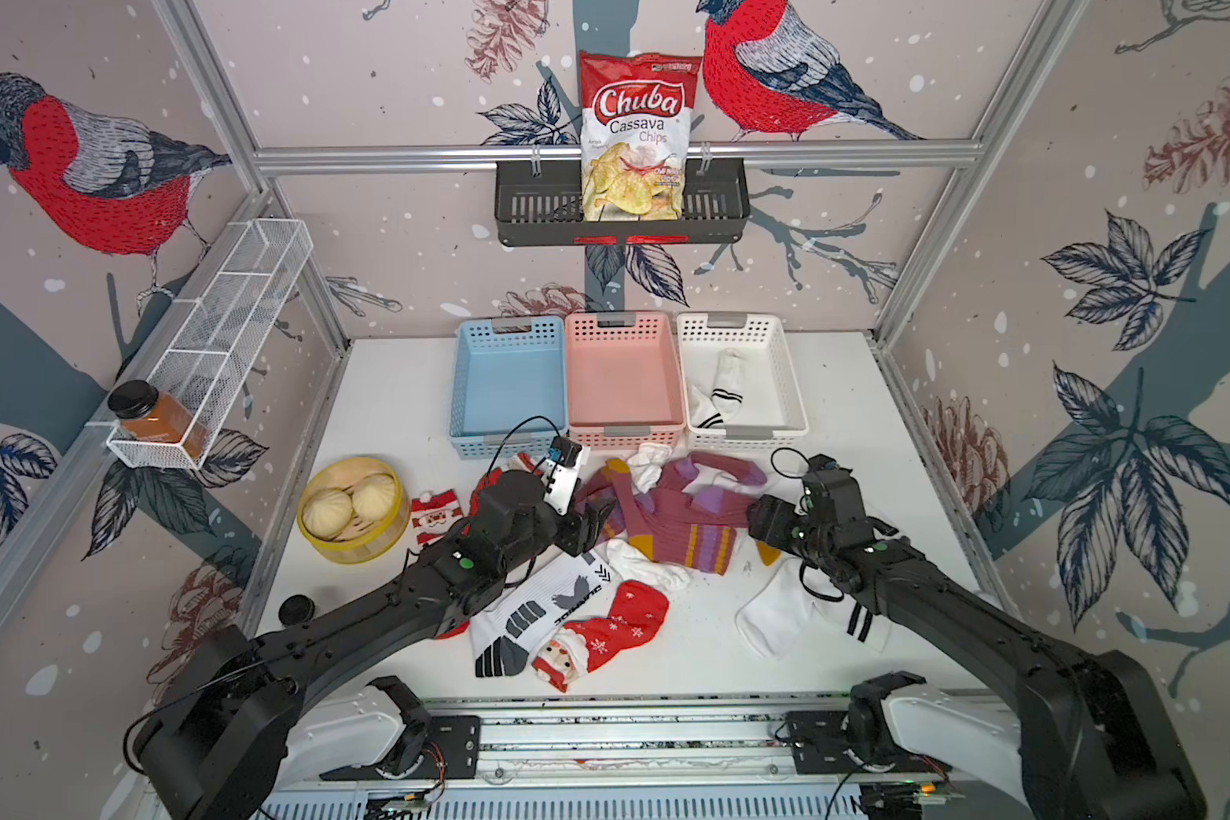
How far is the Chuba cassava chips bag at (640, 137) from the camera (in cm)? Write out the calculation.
Edge pixels: (640, 53), (640, 221)
Real span ≈ 25.0 cm
Apparent span = 221 - 53 = 168 px
Focal length ≈ 570 px
Distance from the camera = focal length · real span / apparent span = 570 · 25.0 / 168 = 84.8 cm
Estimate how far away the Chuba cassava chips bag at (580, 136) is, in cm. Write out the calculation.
Edge pixels: (579, 53), (581, 219)
Real span ≈ 24.1 cm
Apparent span = √((581 - 579)² + (219 - 53)²) = 166 px
Distance from the camera = focal length · real span / apparent span = 570 · 24.1 / 166 = 82.8 cm
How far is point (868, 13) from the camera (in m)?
0.822
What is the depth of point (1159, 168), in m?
0.670
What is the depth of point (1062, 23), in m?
0.787
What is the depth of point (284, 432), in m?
1.133
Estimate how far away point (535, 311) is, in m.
1.232
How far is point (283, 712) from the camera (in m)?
0.409
